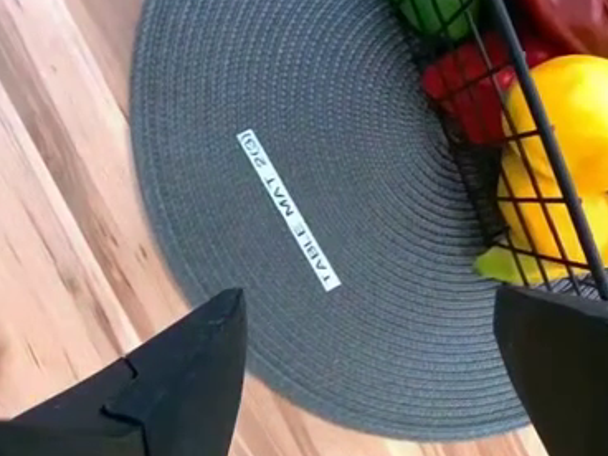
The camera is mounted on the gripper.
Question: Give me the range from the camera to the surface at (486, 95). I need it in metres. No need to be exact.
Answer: 0.26 metres.

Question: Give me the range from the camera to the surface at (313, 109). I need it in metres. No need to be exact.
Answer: 0.29 metres.

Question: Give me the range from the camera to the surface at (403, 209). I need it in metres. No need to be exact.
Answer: 0.31 metres.

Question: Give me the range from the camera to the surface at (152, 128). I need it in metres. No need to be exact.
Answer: 0.28 metres.

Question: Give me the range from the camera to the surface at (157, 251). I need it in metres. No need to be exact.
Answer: 0.28 metres.

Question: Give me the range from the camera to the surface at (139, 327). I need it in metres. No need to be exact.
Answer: 0.27 metres.

